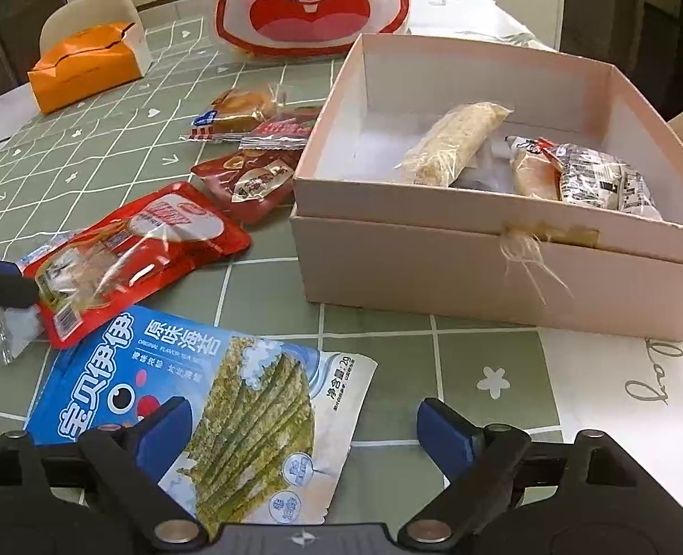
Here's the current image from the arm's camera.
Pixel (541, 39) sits 116 cm from the camera.
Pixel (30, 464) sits 6 cm from the camera.
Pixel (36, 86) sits 41 cm from the camera.
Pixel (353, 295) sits 19 cm from the camera.
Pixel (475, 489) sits 7 cm from the camera.
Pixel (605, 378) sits 16 cm from the camera.
